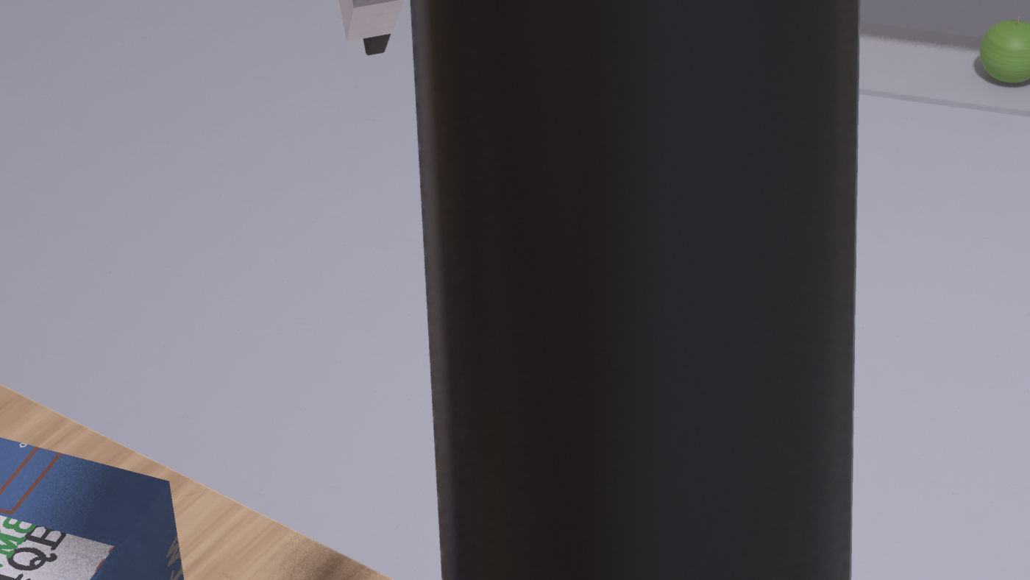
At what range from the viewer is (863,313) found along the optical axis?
196.1 cm

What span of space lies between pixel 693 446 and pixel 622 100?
0.180 ft

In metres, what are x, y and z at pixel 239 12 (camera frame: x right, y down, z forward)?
(-0.346, -0.349, 2.462)

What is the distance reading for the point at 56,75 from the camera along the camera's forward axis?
7.678 feet

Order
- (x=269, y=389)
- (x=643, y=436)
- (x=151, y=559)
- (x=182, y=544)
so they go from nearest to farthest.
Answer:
1. (x=643, y=436)
2. (x=151, y=559)
3. (x=182, y=544)
4. (x=269, y=389)

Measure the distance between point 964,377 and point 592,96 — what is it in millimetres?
1657

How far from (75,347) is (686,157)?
5.594ft

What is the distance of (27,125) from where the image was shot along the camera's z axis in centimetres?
225.1

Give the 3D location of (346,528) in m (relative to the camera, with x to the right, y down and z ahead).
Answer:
(-0.148, 0.209, 1.719)

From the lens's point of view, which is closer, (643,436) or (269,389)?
(643,436)

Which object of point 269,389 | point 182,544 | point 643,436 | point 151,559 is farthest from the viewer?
point 269,389

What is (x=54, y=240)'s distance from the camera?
2.069 meters

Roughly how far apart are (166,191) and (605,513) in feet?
6.196

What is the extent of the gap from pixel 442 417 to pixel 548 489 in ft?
0.092

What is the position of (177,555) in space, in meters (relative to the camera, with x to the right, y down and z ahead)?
(-0.086, 0.068, 0.501)

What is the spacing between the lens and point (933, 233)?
6.792 feet

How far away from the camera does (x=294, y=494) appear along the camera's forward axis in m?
1.754

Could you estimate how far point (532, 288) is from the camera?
11.60 inches

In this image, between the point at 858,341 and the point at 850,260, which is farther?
the point at 858,341

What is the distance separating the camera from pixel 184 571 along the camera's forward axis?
2.270ft

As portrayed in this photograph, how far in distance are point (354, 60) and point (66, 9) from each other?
39.3 cm

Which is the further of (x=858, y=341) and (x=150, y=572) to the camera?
(x=858, y=341)

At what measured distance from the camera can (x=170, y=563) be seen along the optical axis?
1.632ft
